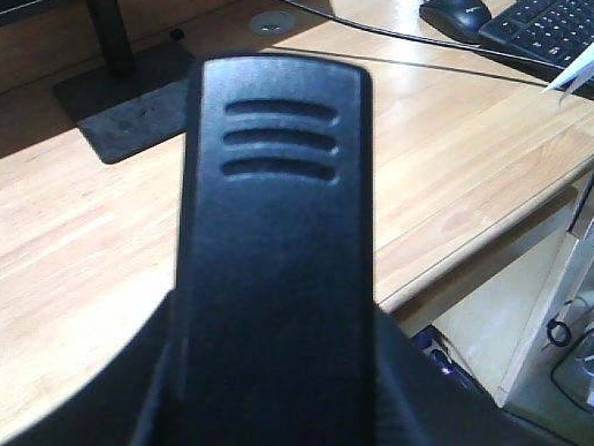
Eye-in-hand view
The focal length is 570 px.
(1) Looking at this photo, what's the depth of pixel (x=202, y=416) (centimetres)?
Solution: The camera is 7.3 centimetres from pixel (x=202, y=416).
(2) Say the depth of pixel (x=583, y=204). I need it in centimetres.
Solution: 76.5 centimetres from the camera.
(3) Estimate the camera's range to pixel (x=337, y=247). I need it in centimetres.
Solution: Around 9.1 centimetres.
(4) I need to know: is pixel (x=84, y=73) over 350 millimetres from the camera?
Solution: yes
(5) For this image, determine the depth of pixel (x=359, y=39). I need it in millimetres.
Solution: 738 millimetres or so.
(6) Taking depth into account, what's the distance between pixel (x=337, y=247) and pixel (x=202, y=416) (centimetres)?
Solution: Close to 3.3 centimetres.
